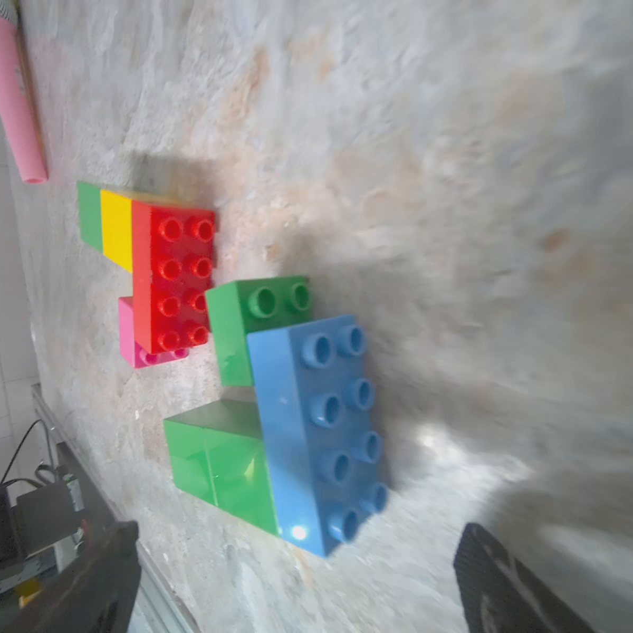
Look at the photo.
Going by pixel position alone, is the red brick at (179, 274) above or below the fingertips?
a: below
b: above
b
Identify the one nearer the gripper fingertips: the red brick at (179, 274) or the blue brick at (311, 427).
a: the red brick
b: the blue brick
b
